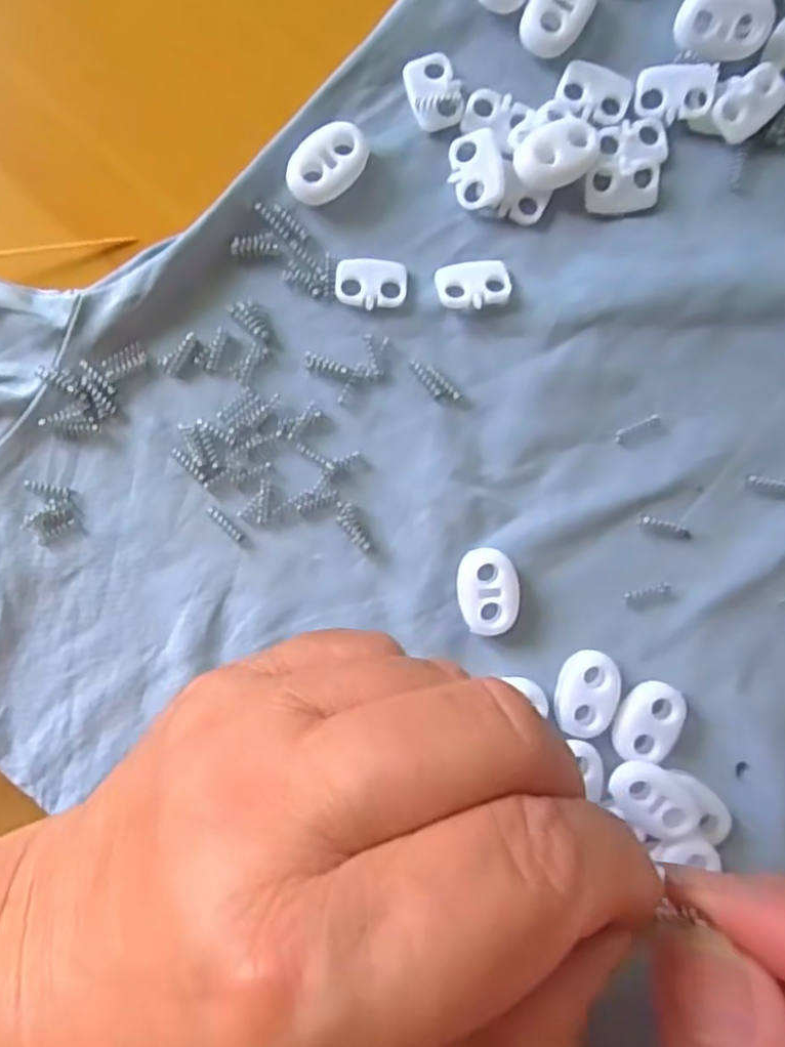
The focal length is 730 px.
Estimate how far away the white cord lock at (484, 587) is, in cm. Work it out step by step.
Edges: (488, 547), (488, 637)
Real size ≈ 2.3 cm
Apparent size = 637 - 547 = 90 px
Depth = focal length × real size / apparent size = 730 × 2.3 / 90 = 18.7 cm
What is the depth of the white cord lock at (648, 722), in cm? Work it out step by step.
Edges: (653, 680), (653, 763)
Real size ≈ 2.1 cm
Apparent size = 763 - 680 = 83 px
Depth = focal length × real size / apparent size = 730 × 2.1 / 83 = 18.5 cm
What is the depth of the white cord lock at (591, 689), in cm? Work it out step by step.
Edges: (587, 649), (587, 739)
Real size ≈ 2.3 cm
Apparent size = 739 - 649 = 90 px
Depth = focal length × real size / apparent size = 730 × 2.3 / 90 = 18.7 cm
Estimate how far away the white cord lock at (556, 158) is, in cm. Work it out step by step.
Edges: (514, 171), (597, 137)
Real size ≈ 2.3 cm
Apparent size = √((597 - 514)² + (171 - 137)²) = 90 px
Depth = focal length × real size / apparent size = 730 × 2.3 / 90 = 18.7 cm
